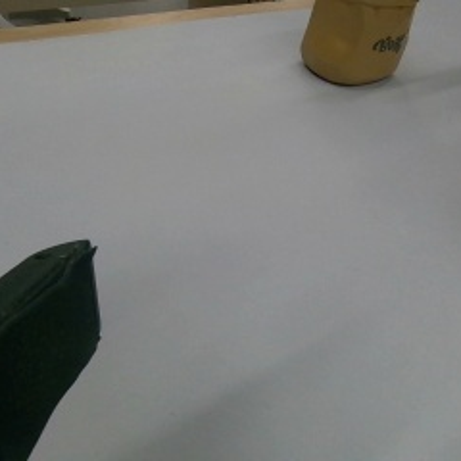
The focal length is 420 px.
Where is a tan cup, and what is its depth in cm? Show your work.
Pixel: (356, 37)
Edge pixels: (302, 42), (406, 42)
Apparent size = 406 - 302 = 104 px
Actual size ~ 8.1 cm
Distance from the camera = focal length * actual size / apparent size = 420 * 8.1 / 104 = 32.7 cm
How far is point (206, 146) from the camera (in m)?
0.253
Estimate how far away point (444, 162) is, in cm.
26.6
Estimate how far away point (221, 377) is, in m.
0.148
